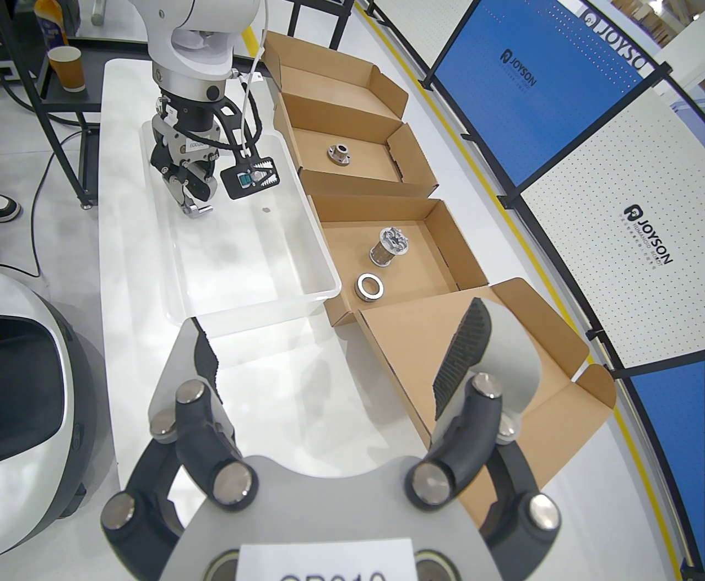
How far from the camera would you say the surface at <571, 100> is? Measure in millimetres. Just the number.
1651
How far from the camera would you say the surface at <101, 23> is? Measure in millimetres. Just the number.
1304
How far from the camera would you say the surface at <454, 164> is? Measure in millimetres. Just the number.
2022
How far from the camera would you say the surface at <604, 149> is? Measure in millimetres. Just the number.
1573
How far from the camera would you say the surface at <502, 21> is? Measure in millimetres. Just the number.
1833
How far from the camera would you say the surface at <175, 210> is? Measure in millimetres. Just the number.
392
